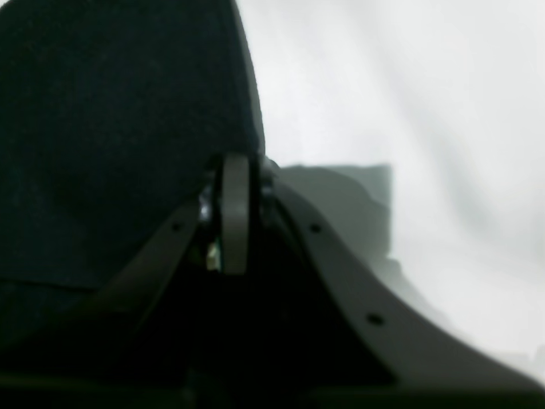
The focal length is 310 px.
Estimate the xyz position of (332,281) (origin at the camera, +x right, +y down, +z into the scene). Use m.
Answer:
(0.012, 0.016, 0.067)

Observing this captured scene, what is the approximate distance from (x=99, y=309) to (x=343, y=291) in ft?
0.157

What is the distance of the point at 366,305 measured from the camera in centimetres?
6.1

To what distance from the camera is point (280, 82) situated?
0.159 m

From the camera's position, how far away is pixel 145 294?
0.061 metres

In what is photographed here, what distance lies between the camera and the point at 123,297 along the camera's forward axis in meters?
0.061

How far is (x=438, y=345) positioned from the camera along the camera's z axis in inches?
2.13

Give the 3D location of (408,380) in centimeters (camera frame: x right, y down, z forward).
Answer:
(1.9, 2.5, 4.7)

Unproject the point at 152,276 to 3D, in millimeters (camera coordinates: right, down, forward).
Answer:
(-26, 16, 67)

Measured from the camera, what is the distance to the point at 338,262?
0.237ft

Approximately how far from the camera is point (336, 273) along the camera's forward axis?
0.227 ft

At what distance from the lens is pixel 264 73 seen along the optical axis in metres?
0.158

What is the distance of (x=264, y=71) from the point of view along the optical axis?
0.519 ft
